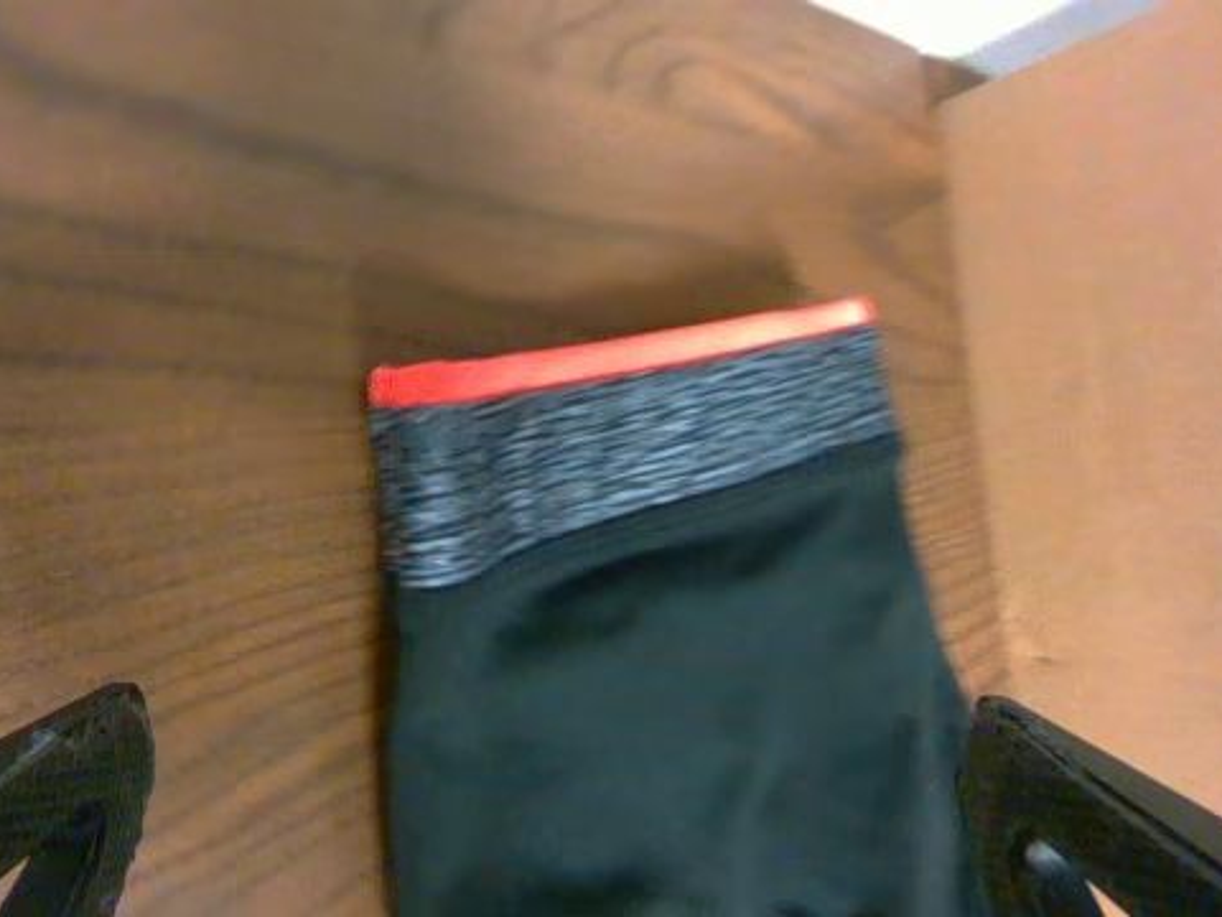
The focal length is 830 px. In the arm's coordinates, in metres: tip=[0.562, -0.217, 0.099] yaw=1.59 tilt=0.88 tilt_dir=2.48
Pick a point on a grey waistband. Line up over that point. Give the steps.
Grey waistband: pixel (515, 469)
Where the gripper would land: (262, 699)
Error right in the image ≈ 0.046 m
Error up in the image ≈ 0.052 m
Image right, in the arm's axes = (cos(yaw), sin(yaw)) = (cos(1.59), sin(1.59)) = (-0.019, 1.000)
Image up, in the arm's axes = (-sin(yaw), cos(yaw)) = (-1.000, -0.019)
Move = error right × image right + error up × image up = 0.046 × (-0.019, 1.000) + 0.052 × (-1.000, -0.019) = (-0.053, 0.045) m
New position = tip + move = (0.562, -0.217) + (-0.053, 0.045) = (0.509, -0.172) m
Distance to move = √((-0.053)² + 0.045²) = 0.070 m
Lined up before the move (within 0.02 m)? 0.070 ≥ 0.02, so no
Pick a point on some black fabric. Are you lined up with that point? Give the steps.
Black fabric: pixel (678, 709)
Where the gripper would land: (262, 699)
Error right in the image ≈ 0.100 m
Error up in the image ≈ -0.005 m
Image right, in the arm's axes = (cos(yaw), sin(yaw)) = (cos(1.59), sin(1.59)) = (-0.019, 1.000)
Image up, in the arm's axes = (-sin(yaw), cos(yaw)) = (-1.000, -0.019)
Move = error right × image right + error up × image up = 0.100 × (-0.019, 1.000) + (-0.005) × (-1.000, -0.019) = (0.003, 0.100) m
New position = tip + move = (0.562, -0.217) + (0.003, 0.100) = (0.565, -0.117) m
Distance to move = √(0.003² + 0.100²) = 0.100 m
Lined up (within 0.02 m)? 0.100 ≥ 0.02, so no
